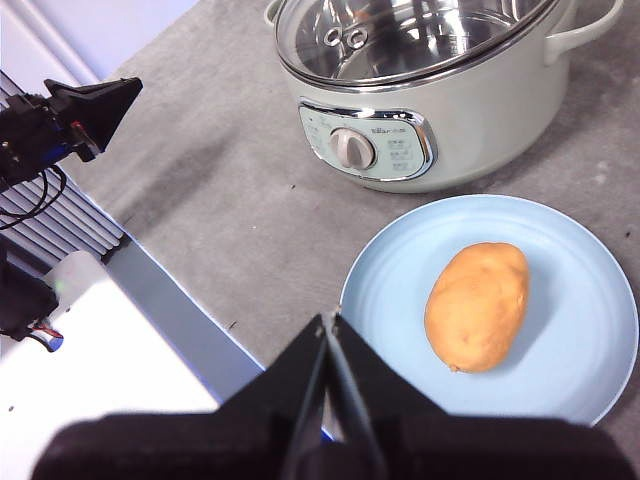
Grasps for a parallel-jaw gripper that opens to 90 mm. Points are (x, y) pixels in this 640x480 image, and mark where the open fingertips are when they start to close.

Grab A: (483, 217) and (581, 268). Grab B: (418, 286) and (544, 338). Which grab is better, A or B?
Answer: B

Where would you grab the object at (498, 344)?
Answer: [[423, 288], [538, 334]]

